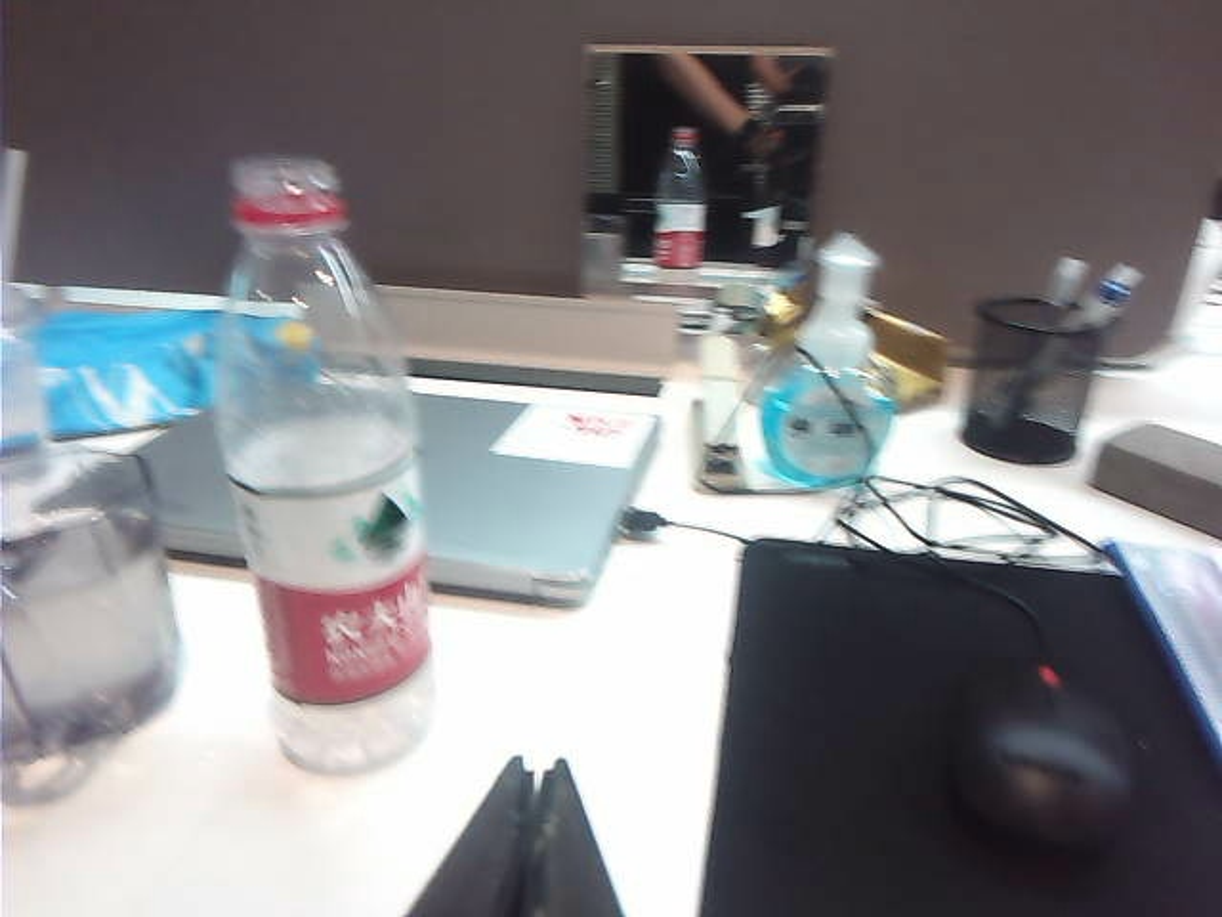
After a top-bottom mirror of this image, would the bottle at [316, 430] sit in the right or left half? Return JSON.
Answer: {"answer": "left"}
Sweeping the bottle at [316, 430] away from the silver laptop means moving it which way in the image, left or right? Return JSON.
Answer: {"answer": "left"}
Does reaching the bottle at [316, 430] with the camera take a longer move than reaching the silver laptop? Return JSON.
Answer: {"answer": "no"}
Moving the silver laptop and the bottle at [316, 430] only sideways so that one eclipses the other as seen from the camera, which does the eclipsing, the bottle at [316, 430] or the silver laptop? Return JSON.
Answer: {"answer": "the bottle"}
